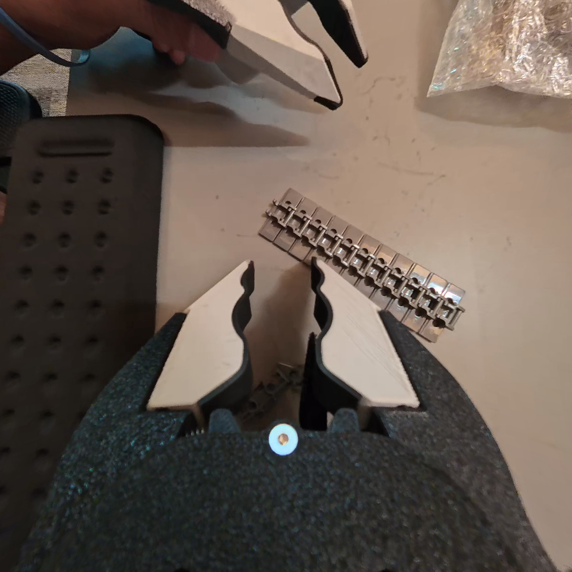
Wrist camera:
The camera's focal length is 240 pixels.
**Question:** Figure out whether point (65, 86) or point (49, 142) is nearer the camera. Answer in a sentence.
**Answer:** Checking point (49, 142) against point (65, 86), the one with less depth is point (49, 142).

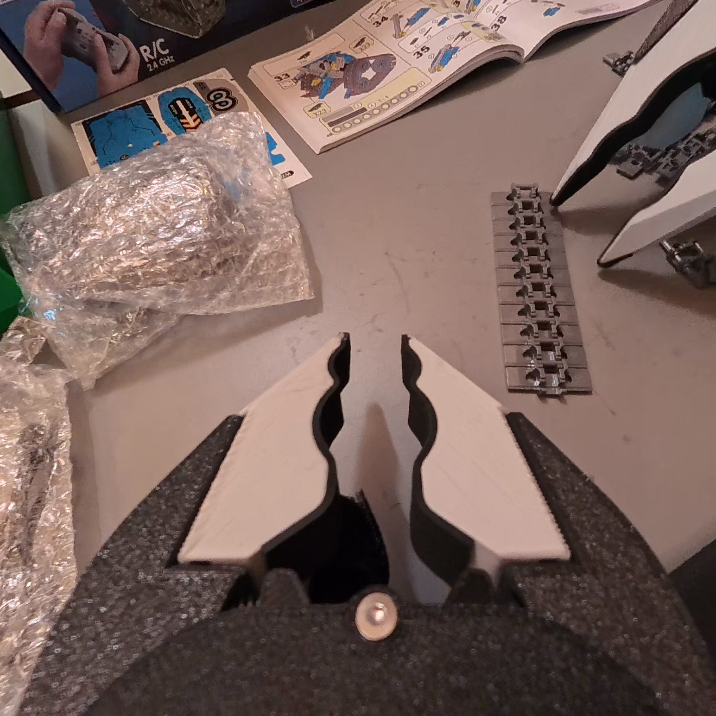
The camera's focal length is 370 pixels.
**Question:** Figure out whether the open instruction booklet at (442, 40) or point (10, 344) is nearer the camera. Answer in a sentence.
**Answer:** Checking point (10, 344) against the open instruction booklet at (442, 40), the one with less depth is point (10, 344).

